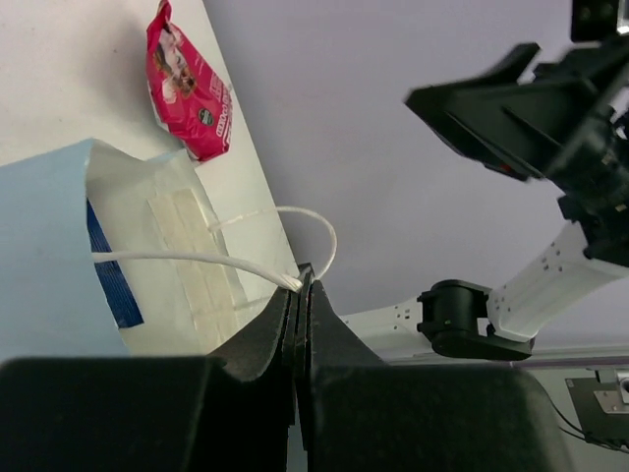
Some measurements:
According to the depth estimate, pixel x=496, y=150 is 25.8 centimetres from the camera.
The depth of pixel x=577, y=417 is 77.3 centimetres.
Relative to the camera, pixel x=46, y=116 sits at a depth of 45.9 centimetres.
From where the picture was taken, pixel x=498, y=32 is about 67.4 centimetres away.
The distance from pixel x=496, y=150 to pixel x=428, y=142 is 54.6 centimetres.
